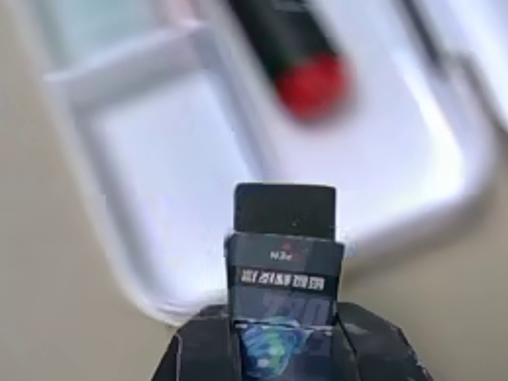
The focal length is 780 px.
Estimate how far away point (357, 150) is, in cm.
17.5
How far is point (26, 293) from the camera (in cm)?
17.9
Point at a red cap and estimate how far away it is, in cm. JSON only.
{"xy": [312, 87], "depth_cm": 16.8}
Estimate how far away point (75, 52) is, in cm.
18.7
